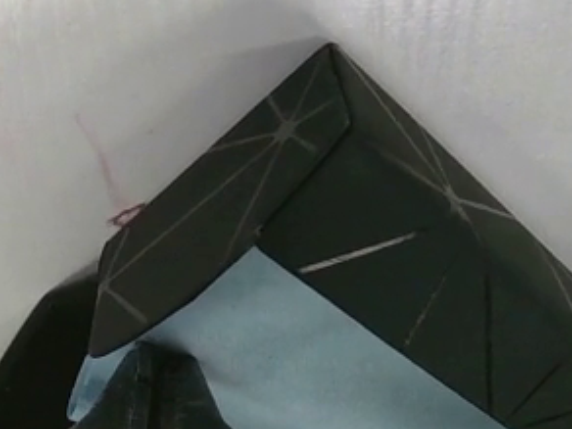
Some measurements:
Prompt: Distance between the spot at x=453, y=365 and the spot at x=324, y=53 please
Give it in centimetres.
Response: That's roughly 5.1 centimetres.

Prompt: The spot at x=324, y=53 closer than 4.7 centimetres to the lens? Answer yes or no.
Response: No

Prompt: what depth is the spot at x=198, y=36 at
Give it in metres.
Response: Estimated at 0.112 metres.

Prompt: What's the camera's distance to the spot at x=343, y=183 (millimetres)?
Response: 103 millimetres.

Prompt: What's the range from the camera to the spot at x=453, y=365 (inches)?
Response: Close to 4.7 inches.

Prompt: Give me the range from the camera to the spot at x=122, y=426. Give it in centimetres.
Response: The depth is 9.9 centimetres.

